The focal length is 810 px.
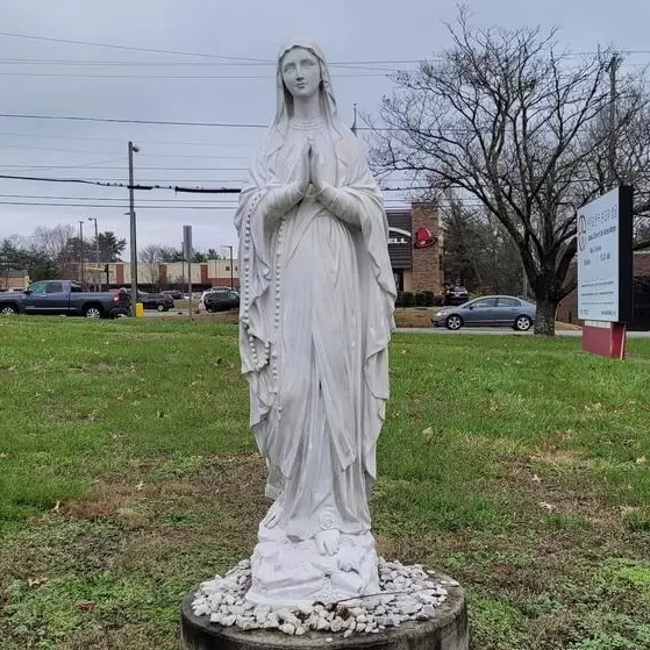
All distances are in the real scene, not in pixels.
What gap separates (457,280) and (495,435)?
5192 cm

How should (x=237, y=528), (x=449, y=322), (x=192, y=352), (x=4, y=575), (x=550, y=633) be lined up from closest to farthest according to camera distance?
(x=550, y=633) < (x=4, y=575) < (x=237, y=528) < (x=192, y=352) < (x=449, y=322)

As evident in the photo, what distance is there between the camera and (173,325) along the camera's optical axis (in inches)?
788

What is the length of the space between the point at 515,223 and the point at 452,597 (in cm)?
2269

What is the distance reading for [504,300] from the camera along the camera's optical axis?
96.6 feet

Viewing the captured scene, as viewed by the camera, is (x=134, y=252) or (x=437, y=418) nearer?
(x=437, y=418)

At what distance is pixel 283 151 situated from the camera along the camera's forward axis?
374 cm

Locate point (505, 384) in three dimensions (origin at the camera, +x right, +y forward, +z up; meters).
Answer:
(2.39, 10.68, -0.79)

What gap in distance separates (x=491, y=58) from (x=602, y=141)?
11.9 ft

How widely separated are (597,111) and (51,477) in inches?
738

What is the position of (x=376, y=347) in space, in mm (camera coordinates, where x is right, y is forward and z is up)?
(231, 3653, -100)

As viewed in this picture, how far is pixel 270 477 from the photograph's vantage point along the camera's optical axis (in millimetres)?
3879

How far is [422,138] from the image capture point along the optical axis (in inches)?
864

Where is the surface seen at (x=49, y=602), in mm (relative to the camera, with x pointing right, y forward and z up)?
(-1456, 4269, -1470)

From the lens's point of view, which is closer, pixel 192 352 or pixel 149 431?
pixel 149 431

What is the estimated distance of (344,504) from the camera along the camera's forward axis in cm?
364

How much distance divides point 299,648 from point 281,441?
0.89 metres

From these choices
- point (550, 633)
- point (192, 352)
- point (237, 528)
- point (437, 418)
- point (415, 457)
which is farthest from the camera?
point (192, 352)

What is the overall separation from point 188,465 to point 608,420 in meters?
4.63

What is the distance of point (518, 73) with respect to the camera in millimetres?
21307

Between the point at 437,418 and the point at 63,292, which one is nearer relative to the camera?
the point at 437,418

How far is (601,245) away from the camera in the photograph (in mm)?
15315

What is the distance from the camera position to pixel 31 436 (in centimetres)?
785
